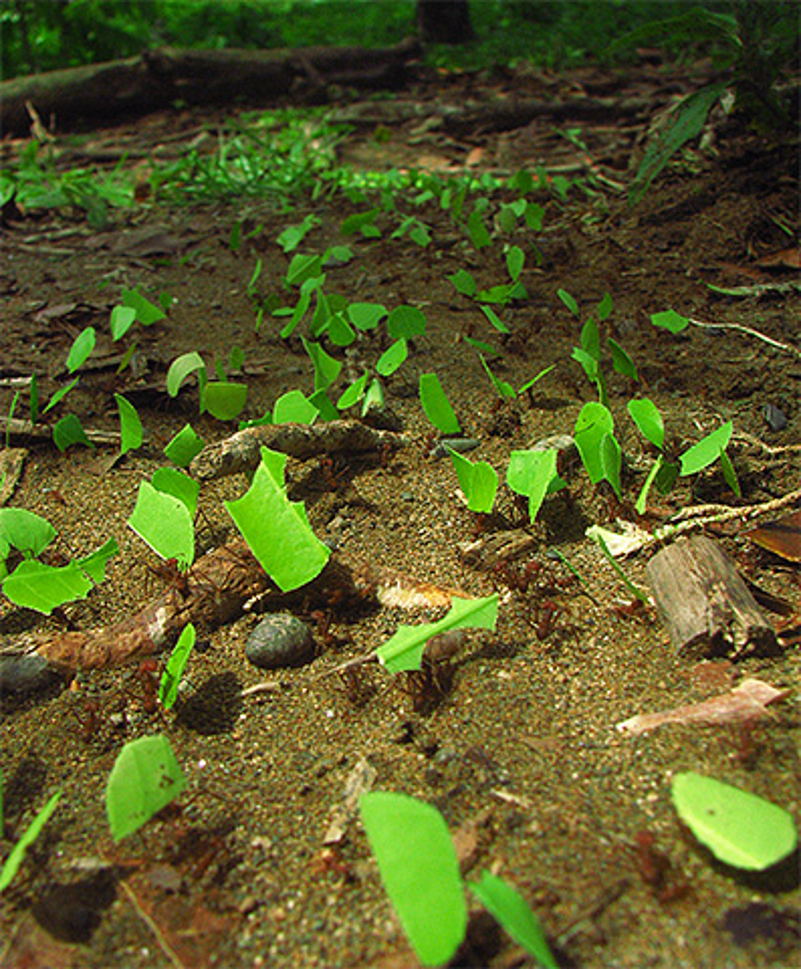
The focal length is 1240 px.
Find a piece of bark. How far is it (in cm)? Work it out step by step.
Position in the image: (289, 445)
Edges: (194, 459), (402, 435)
Size in the image = √((402 - 194)² + (459 - 435)²) = 209 px
Physical size ≈ 4.2 cm
Distance = focal length · physical size / size in the image = 1240 · 4.2 / 209 = 24.9 cm
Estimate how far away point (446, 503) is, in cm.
24.6
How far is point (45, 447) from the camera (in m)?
0.280
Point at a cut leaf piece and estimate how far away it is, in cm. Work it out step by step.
Position in the image: (277, 527)
Edges: (263, 449), (301, 584)
Size in the image = √((301 - 263)² + (584 - 449)²) = 140 px
Physical size ≈ 2.3 cm
Distance = focal length · physical size / size in the image = 1240 · 2.3 / 140 = 20.4 cm
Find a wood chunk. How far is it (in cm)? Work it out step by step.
Position in the image: (707, 602)
Edges: (660, 552), (759, 653)
Size in the image = √((759 - 660)² + (653 - 552)²) = 141 px
Physical size ≈ 2.3 cm
Distance = focal length · physical size / size in the image = 1240 · 2.3 / 141 = 20.2 cm
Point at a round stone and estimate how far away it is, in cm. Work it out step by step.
Position in the image: (281, 642)
Edges: (245, 649), (311, 636)
Size in the image = √((311 - 245)² + (649 - 636)²) = 67 px
Physical size ≈ 1.1 cm
Distance = focal length · physical size / size in the image = 1240 · 1.1 / 67 = 20.4 cm
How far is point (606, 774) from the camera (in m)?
0.182
